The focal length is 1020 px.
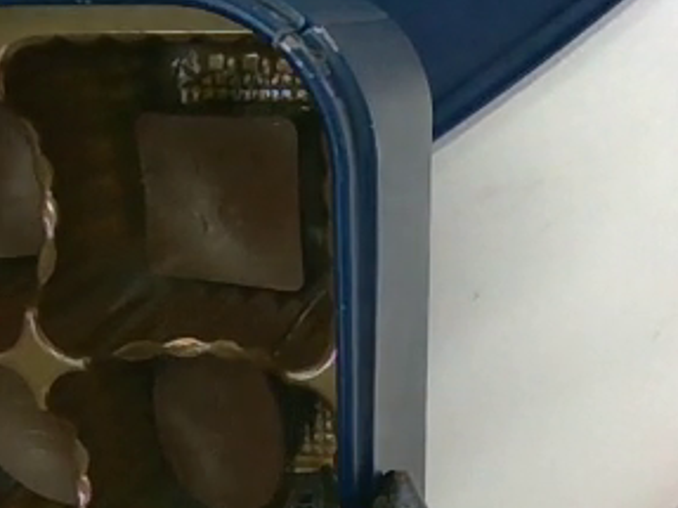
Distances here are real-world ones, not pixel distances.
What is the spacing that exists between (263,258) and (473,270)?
0.18 metres

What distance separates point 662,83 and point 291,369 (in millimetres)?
242

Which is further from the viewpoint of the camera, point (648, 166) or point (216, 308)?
point (648, 166)

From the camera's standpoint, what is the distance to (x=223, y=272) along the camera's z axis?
15.1 cm

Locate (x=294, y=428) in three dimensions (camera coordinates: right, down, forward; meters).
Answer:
(-0.007, 0.026, 0.152)

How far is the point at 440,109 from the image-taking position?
31.2 cm

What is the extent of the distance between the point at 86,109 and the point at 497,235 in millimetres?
200

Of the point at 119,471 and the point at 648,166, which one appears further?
the point at 648,166

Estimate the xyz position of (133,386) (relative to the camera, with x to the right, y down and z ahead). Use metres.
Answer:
(-0.031, 0.020, 0.155)

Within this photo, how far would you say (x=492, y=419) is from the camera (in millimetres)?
328

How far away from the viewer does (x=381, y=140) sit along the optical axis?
0.12 metres

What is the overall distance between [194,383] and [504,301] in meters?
0.19

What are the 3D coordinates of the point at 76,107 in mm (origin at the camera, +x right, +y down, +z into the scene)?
(-36, -20, 145)

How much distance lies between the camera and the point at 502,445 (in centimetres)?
33.0

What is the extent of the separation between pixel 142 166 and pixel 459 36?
0.19 m

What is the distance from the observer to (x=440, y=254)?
31.9 centimetres

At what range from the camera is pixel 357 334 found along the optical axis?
123mm

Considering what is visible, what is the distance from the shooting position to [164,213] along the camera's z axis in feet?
0.50

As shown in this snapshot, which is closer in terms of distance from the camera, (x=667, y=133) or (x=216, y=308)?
(x=216, y=308)

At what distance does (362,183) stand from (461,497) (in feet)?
0.75

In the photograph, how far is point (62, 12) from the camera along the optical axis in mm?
123
